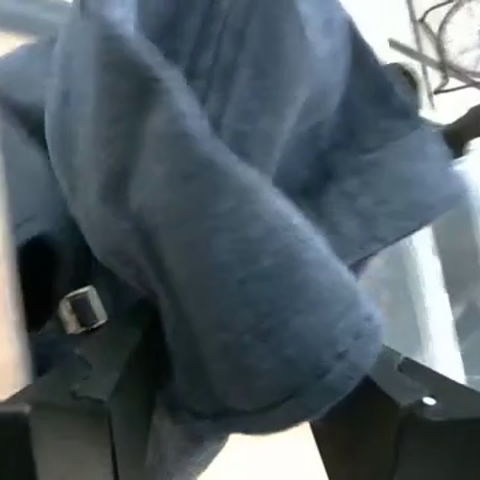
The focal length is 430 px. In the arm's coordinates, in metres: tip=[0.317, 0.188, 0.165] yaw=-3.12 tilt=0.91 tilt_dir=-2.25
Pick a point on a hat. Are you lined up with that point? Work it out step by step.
Hat: at (214, 200)
Where the gripper would land, going straight down: (15, 351)
Gap right in the picture ≈ -0.031 m (as if seen from straight overhead; perspective puts the point's pixel right of the landing spot)
Gap up in the picture ≈ 0.016 m
Picture right, in the arm's axes = (cos(yaw), sin(yaw)) = (cos(-3.12), sin(-3.12)) = (-1.000, -0.022)
Picture up, in the arm's axes = (-sin(yaw), cos(yaw)) = (0.022, -1.000)
Move = gap right × picture right + gap up × picture up = -0.031 × (-1.000, -0.022) + 0.016 × (0.022, -1.000) = (0.031, -0.015) m
Target = tip + move = (0.317, 0.188) + (0.031, -0.015) = (0.348, 0.173) m
Length of the move = √(0.031² + (-0.015)²) = 0.034 m
Lined up (within 0.02 m)? 0.034 ≥ 0.02, so no
